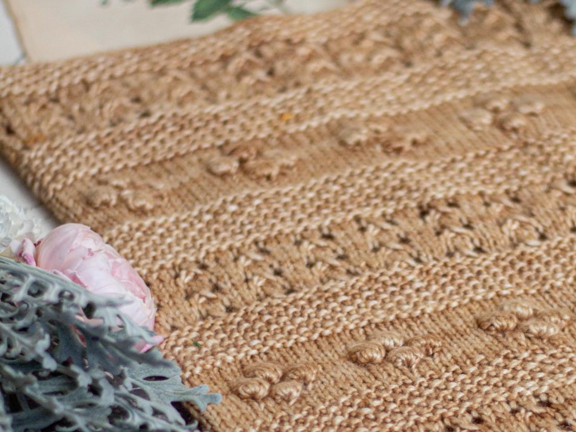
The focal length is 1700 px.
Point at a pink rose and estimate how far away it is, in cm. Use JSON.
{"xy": [92, 267], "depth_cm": 62.3}
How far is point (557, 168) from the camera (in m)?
0.751
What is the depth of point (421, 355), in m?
0.654
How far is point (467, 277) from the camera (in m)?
0.691
